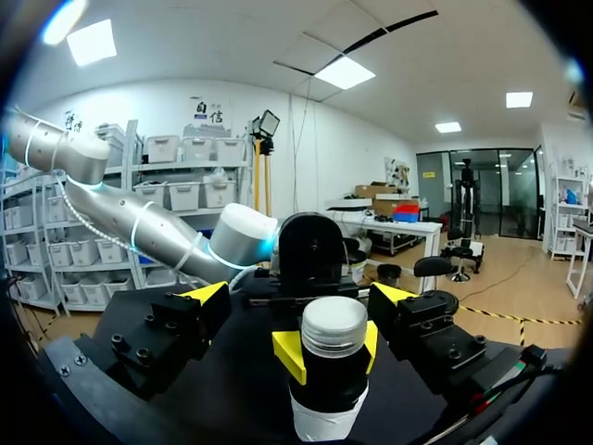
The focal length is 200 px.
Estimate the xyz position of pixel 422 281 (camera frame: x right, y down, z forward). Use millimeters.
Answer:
(1084, 537, 1446)

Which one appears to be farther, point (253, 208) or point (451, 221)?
point (451, 221)

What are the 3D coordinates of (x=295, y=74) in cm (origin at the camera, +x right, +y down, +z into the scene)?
(-8.0, -175.8, 186.1)

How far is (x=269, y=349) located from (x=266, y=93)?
266.4 centimetres

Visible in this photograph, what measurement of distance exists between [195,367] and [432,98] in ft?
11.329

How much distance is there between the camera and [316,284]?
0.186m

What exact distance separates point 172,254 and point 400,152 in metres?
4.664

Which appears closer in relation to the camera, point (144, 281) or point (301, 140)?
point (144, 281)

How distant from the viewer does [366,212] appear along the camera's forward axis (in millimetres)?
2099

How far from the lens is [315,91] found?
2264mm

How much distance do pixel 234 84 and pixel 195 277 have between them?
247.2 centimetres

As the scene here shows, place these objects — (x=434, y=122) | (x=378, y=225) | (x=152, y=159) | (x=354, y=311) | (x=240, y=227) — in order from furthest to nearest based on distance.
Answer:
(x=434, y=122) → (x=378, y=225) → (x=152, y=159) → (x=240, y=227) → (x=354, y=311)

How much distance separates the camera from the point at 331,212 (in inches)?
90.90

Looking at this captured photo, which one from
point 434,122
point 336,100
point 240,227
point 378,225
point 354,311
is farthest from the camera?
point 434,122

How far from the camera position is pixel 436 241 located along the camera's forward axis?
5.120 ft

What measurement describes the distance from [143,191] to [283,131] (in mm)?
1810

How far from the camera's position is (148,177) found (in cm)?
141.6

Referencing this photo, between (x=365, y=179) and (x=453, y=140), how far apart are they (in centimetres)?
283.3

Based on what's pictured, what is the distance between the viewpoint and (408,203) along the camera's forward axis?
8.559 feet

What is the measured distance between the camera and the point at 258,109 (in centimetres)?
211.0

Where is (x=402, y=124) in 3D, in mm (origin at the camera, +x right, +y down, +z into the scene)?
(2010, -1926, 3178)

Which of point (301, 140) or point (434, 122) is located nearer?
point (301, 140)

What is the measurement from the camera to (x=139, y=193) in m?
1.153
